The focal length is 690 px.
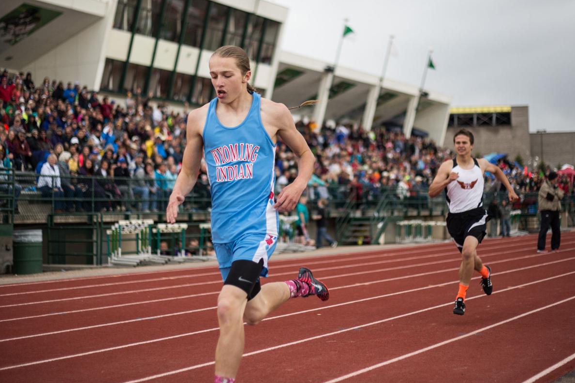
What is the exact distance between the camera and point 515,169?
39702 mm

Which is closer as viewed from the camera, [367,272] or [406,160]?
[367,272]

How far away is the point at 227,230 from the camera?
455 cm

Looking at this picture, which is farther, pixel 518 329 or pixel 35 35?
pixel 35 35

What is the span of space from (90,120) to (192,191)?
11.0ft

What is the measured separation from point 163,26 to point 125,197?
48.6 ft

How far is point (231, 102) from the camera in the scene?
4738mm

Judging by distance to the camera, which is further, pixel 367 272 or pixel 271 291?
pixel 367 272

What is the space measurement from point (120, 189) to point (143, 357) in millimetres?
10813

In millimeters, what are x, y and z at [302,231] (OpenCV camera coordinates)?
(475, 1240, 21140)

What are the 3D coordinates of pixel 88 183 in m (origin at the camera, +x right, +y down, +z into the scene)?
(-4.58, -0.19, 15.82)

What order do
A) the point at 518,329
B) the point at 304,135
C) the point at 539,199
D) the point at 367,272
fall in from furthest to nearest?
the point at 304,135 > the point at 539,199 > the point at 367,272 > the point at 518,329

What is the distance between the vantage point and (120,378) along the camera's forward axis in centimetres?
546

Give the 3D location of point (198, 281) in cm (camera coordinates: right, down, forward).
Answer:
(-164, 165, 1258)

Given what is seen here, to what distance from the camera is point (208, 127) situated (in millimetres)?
4703

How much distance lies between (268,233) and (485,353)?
2.70m

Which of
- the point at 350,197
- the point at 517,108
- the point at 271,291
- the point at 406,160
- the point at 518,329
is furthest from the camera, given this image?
the point at 517,108

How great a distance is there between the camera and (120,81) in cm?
2818

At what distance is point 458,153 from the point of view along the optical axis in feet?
27.7

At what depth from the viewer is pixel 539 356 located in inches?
236

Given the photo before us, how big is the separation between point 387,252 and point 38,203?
32.3ft

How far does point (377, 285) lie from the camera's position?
1166cm

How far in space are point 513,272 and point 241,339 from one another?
33.9ft
